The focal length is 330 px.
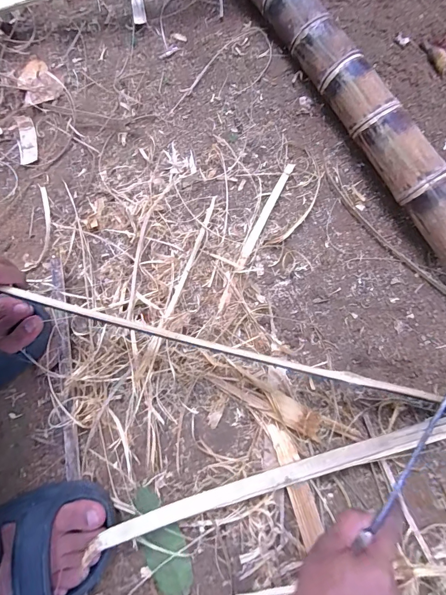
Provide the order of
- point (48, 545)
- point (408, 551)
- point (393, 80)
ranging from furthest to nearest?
point (393, 80)
point (408, 551)
point (48, 545)

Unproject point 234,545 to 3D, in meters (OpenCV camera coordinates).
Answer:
(0.013, 0.288, 0.458)

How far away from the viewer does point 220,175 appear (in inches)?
20.09

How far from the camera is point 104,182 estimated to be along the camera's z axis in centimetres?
51.7

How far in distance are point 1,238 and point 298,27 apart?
58.7 cm

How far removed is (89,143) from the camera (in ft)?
1.721

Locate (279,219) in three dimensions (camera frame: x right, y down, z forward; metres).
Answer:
(0.090, -0.131, 0.505)

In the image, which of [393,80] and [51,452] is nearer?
[51,452]

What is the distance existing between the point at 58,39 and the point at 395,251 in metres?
0.739

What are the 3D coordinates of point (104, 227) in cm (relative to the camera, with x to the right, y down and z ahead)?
(-18.7, -11.7, 50.2)

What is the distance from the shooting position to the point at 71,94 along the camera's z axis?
1.724 ft

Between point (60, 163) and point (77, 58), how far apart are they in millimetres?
231

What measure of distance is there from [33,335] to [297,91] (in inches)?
22.55

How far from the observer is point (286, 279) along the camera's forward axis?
49.5 centimetres

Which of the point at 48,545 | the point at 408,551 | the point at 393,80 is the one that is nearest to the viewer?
the point at 48,545

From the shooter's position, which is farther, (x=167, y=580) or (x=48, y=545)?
(x=167, y=580)

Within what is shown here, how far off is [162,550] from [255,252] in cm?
39.0

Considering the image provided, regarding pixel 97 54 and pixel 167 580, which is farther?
pixel 97 54

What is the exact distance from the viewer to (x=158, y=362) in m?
0.483

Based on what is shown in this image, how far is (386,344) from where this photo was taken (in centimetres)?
49.1

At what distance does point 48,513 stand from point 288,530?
280 mm

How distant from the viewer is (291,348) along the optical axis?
1.610 ft

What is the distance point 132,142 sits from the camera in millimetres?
526
